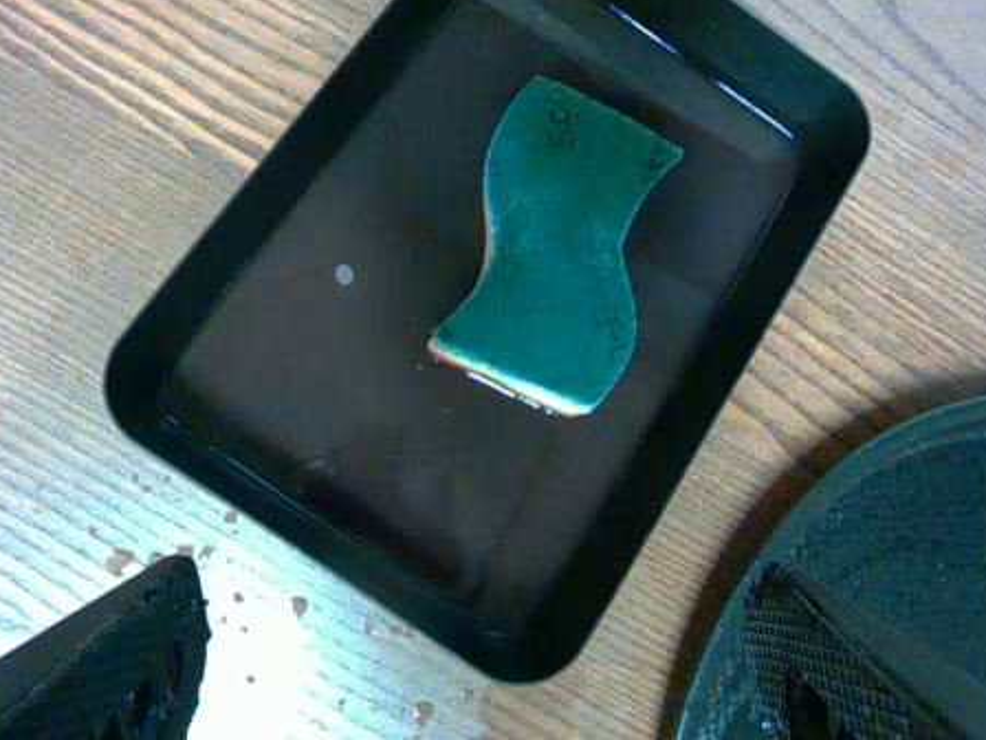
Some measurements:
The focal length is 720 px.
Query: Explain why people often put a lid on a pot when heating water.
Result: A lid traps heat and steam, so the water boils faster and uses less energy.
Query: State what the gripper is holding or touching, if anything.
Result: The gripper isn't holding anything; its fingers are open and apart.
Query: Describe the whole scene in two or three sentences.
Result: A black rectangular tray sits at an angle on a wood-grain surface, with a green, curvy-sided sponge lying inside it. Part of a dark round object is visible at the lower right, and two dark gripper fingers reach in from the bottom corners. Some brownish specks are scattered on the surface at the lower left.
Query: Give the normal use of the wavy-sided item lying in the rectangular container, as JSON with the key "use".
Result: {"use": "scrubbing and cleaning dishes or surfaces"}
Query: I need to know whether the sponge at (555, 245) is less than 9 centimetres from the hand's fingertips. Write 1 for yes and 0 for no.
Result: 0
